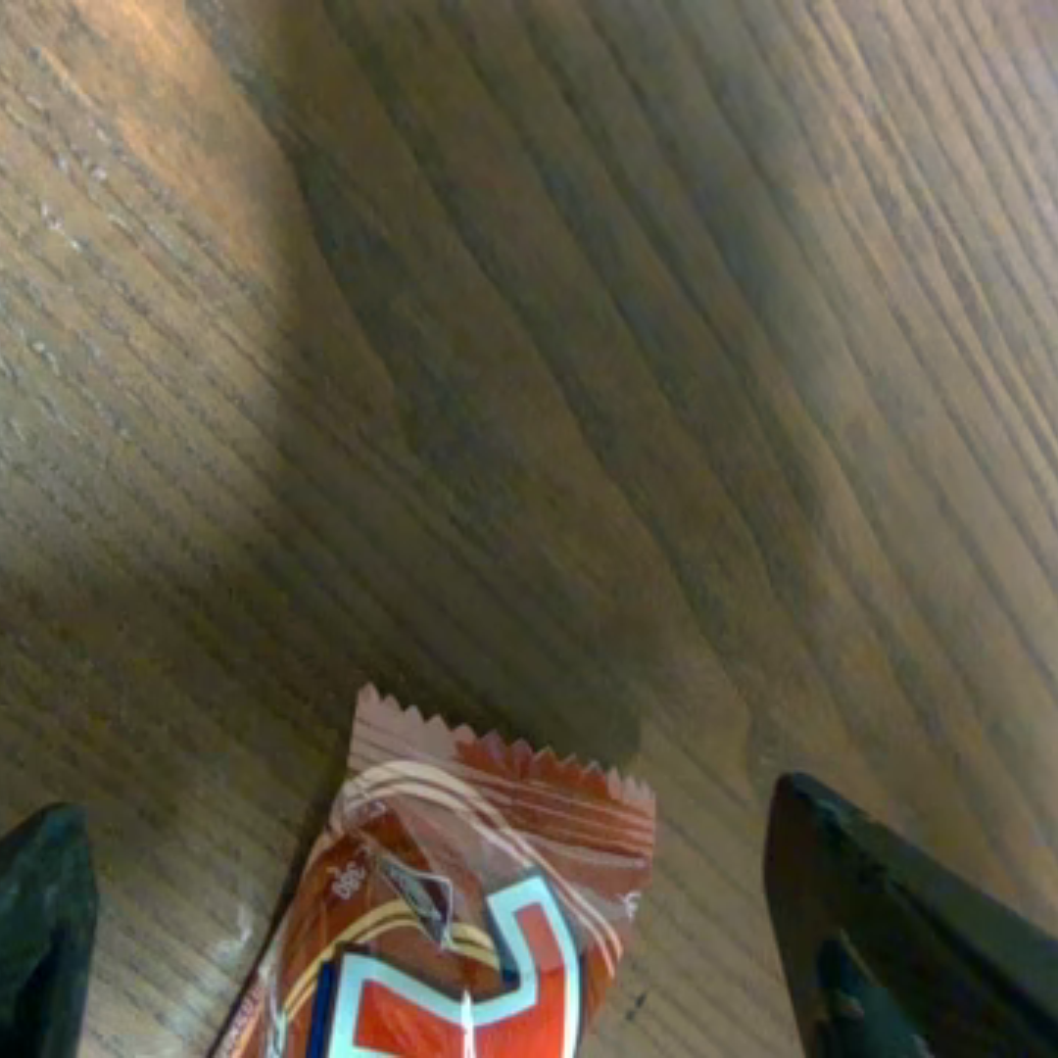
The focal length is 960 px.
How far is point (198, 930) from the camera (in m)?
0.122
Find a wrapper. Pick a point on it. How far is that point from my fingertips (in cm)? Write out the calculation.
Where the fingertips would meet: at (406, 875), depth ≈ 9.5 cm
Wrapper: at (448, 944), depth ≈ 10.5 cm
Ahead = object depth - fingertip depth = 10.5 - 9.5 = 1.0 cm
Right of the fingertips ≈ 0.5 cm
Down from the fingertips ≈ 1.2 cm
Distance = √(ahead² + right² + down²) = √(1.0² + 0.5² + 1.2²) = 1.6 cm
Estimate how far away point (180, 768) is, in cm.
11.9
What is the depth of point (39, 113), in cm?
10.4
